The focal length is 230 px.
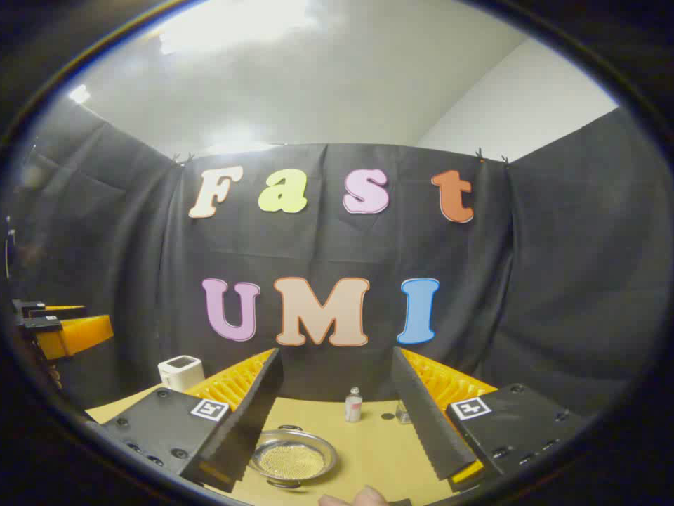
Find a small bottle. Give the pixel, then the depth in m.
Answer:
[353, 405], 0.624 m

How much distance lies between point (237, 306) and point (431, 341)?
0.814 meters

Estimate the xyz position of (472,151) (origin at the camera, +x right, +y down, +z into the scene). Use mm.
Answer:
(894, -772, 1150)

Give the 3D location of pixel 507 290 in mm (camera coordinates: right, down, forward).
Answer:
(748, 181, 765)

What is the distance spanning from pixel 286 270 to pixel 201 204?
1.992 ft

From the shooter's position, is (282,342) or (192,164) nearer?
(282,342)

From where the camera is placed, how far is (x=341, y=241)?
34.96 inches

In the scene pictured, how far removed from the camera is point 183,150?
4.248 feet

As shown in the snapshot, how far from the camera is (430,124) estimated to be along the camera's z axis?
1.670 m

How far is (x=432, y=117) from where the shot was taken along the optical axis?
1.564 m

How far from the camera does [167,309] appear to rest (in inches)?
33.02

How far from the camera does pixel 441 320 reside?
31.64 inches

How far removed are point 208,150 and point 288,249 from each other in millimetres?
1282

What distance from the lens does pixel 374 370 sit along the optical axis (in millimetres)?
806

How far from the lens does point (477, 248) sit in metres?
0.833

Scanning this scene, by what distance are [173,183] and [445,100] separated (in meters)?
2.118

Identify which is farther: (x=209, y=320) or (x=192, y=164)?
(x=192, y=164)

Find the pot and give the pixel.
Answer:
(292, 457)
